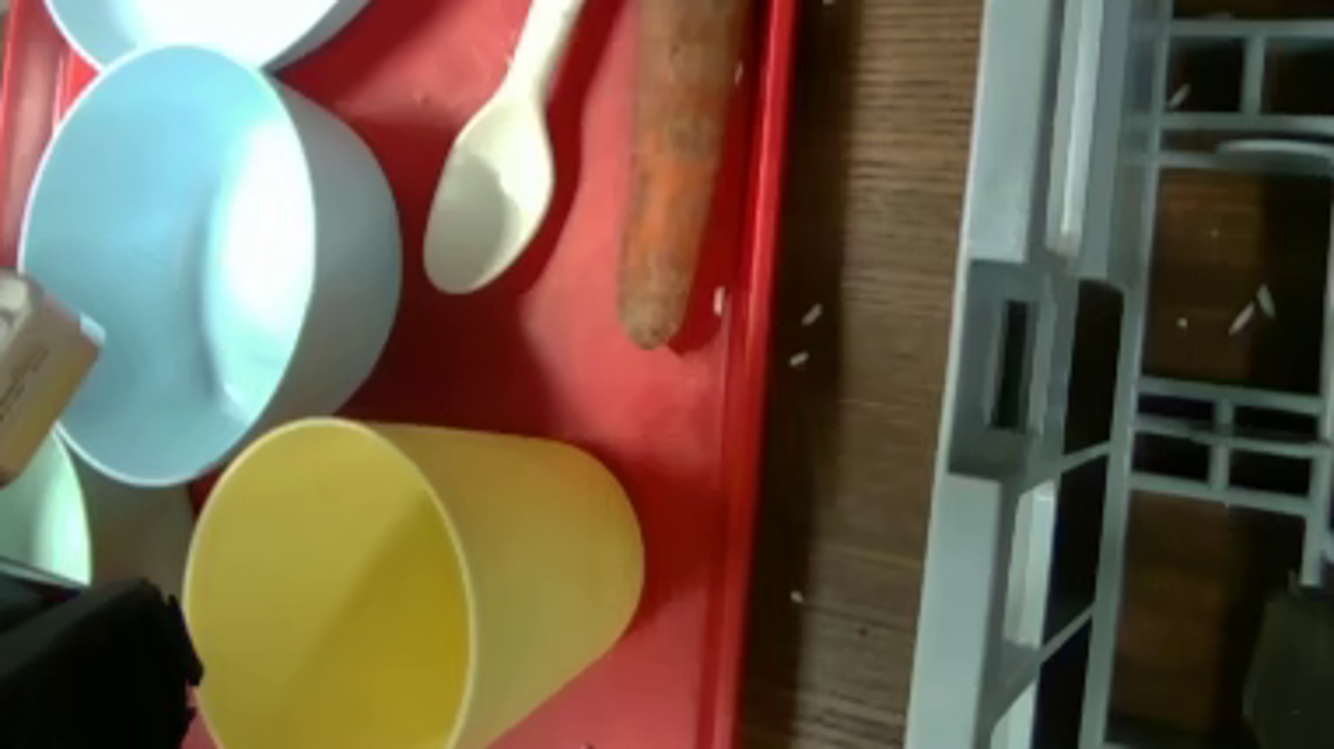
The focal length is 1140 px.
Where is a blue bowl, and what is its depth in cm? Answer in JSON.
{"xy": [215, 211], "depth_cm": 35.2}
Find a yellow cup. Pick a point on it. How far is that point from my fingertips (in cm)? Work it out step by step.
Where the fingertips would meet: pixel (711, 638), depth ≈ 9.5 cm
Yellow cup: pixel (418, 558), depth ≈ 27.8 cm
Ahead = object depth − fingertip depth = 27.8 − 9.5 = 18.3 cm
Right of the fingertips ≈ -7.2 cm
Down from the fingertips ≈ 4.8 cm
Straight-line distance = √(ahead² + right² + down²) = √(18.3² + (-7.2)² + 4.8²) = 20.2 cm
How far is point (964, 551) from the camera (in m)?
0.154
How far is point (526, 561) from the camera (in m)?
0.221
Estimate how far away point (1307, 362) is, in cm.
22.2
